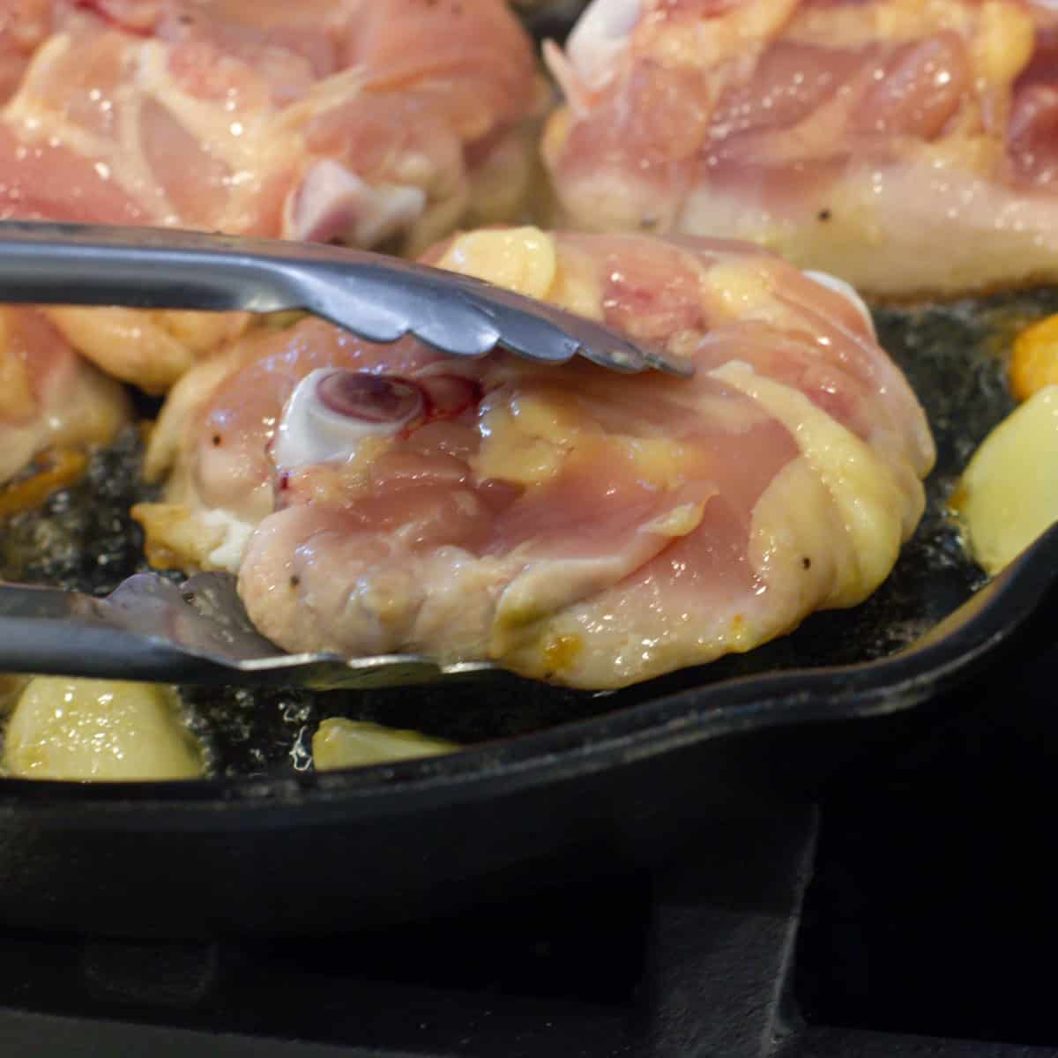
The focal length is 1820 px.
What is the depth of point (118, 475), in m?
0.332
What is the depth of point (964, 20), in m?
0.340
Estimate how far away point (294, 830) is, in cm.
23.4
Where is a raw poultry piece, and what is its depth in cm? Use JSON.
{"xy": [556, 470], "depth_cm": 27.6}
